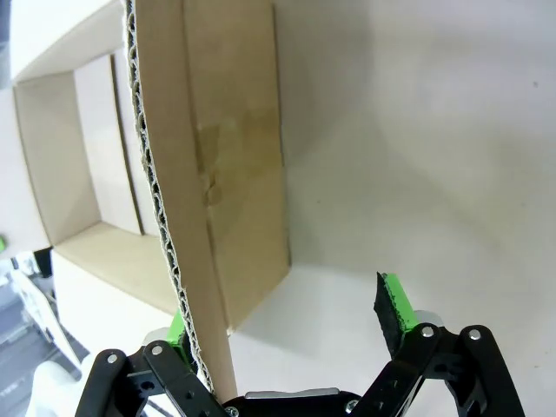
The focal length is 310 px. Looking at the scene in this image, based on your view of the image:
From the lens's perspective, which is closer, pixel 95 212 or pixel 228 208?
pixel 228 208

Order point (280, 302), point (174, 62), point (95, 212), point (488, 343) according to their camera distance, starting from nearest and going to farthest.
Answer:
1. point (488, 343)
2. point (174, 62)
3. point (280, 302)
4. point (95, 212)

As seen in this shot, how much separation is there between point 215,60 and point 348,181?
13.6cm

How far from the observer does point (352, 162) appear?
0.237 m

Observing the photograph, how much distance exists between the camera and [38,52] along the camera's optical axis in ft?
0.728

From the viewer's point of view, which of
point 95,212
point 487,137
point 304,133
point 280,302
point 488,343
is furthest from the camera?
point 95,212

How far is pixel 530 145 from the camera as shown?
163mm

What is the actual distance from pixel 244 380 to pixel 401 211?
359mm

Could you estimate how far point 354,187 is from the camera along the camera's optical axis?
244mm

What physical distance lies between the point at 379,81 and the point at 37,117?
0.429 metres

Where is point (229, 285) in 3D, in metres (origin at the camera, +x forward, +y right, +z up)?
(0.199, -0.031, -0.046)

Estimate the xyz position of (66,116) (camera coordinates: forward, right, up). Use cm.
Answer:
(37.4, -31.0, 14.3)

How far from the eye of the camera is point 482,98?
0.172m

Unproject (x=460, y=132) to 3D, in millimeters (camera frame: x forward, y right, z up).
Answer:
(188, 126, 57)

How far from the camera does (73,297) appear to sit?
0.349 m

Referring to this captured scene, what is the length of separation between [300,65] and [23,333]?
395.7 cm

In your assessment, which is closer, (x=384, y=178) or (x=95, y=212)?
(x=384, y=178)

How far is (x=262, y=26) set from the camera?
0.667ft

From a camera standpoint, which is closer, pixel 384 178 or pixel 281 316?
pixel 384 178

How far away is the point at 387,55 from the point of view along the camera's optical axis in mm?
194

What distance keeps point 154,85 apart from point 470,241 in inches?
9.11

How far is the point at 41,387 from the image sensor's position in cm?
55.7

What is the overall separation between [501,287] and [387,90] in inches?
7.05
